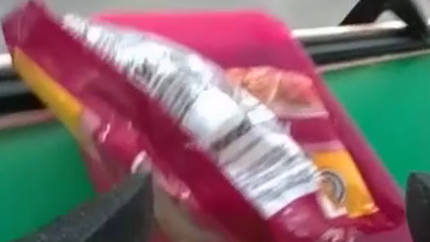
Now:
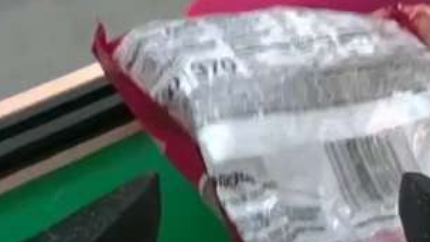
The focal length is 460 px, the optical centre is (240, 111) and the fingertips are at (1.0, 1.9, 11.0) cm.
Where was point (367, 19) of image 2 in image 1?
[225, 72]
